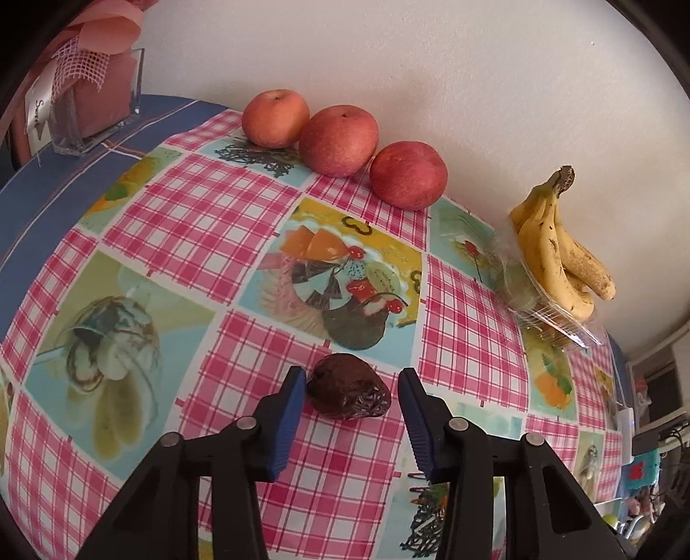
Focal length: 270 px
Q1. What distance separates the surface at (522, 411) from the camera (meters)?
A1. ~0.181 meters

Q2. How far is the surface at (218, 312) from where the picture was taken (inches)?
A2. ~5.5 inches

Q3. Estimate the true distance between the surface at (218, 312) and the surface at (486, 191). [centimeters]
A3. ~33.4 centimeters

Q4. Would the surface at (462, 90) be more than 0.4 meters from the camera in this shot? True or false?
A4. False

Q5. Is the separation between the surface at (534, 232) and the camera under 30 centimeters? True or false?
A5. True

